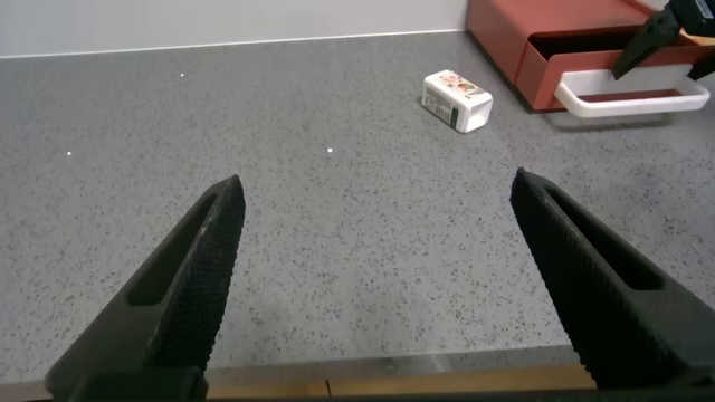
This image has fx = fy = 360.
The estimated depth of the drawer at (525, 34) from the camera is 45.3cm.
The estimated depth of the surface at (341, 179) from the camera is 38.2cm.
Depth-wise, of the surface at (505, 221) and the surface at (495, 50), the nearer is the surface at (505, 221).
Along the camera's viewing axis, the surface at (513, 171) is 38.2cm out.
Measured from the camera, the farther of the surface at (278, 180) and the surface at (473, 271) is the surface at (278, 180).
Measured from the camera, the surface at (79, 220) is 35.3cm away.
